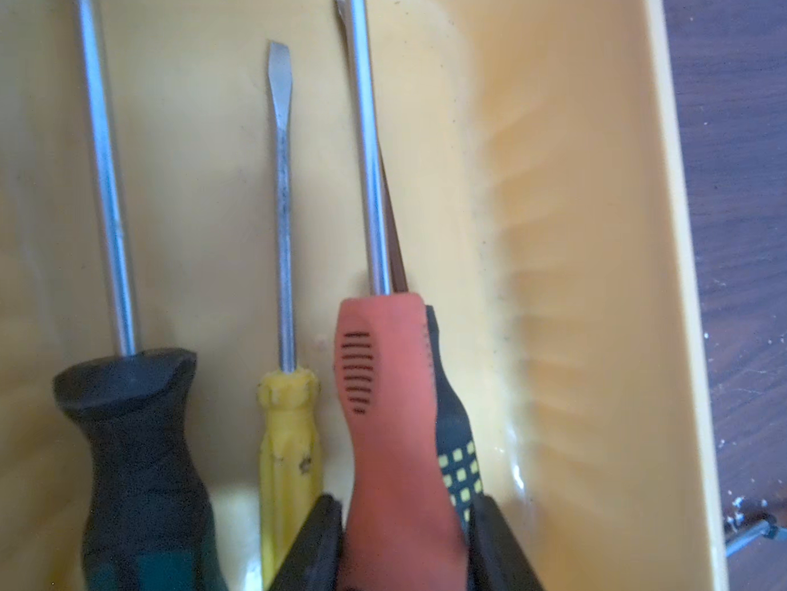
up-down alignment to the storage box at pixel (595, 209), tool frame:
up 5.7 cm
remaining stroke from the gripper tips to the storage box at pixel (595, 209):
4.2 cm
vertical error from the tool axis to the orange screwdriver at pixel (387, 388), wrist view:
up 3.5 cm
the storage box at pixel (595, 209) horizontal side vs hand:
right
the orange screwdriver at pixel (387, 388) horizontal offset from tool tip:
left 0.3 cm
